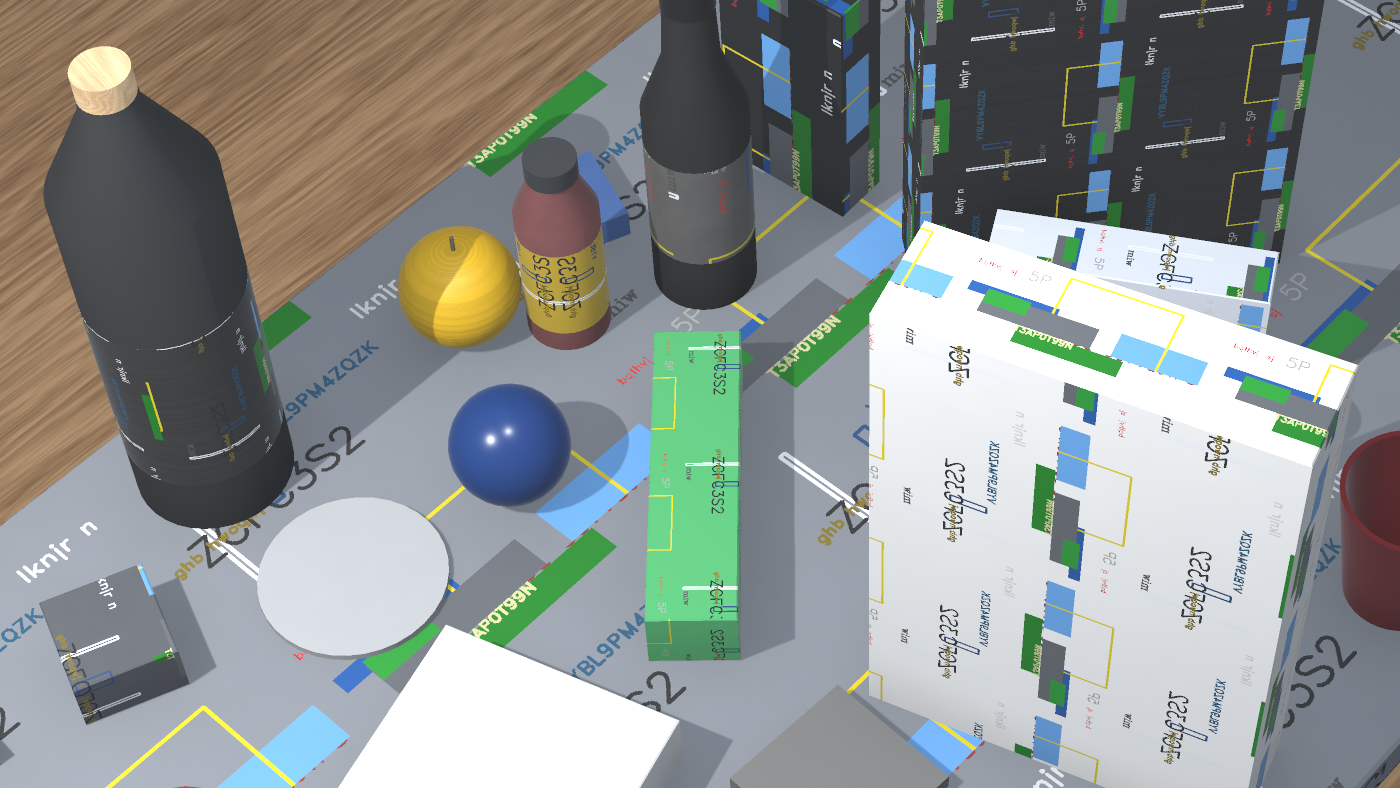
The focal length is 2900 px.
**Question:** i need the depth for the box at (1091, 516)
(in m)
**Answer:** 1.29 m

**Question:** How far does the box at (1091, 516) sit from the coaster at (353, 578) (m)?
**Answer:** 0.45 m

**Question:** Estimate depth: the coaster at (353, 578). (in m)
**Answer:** 1.56 m

